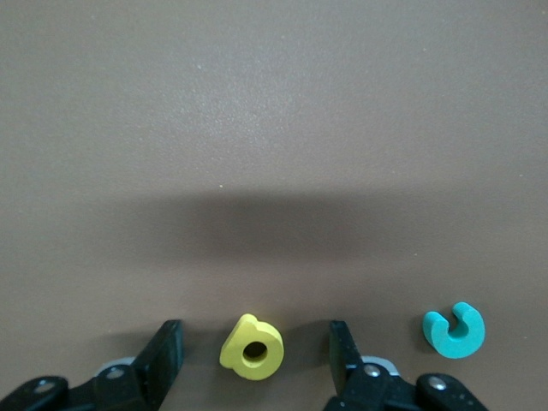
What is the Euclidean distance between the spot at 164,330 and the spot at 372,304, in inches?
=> About 3.6 inches.
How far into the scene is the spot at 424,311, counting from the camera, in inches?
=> About 6.0 inches.
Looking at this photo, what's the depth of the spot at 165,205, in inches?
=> About 5.6 inches.
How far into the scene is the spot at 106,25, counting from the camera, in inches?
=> About 5.2 inches.
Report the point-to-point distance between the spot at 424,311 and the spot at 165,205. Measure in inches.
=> About 4.9 inches.
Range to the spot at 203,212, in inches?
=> About 5.6 inches.
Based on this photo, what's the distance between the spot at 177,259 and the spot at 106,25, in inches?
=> About 3.9 inches.
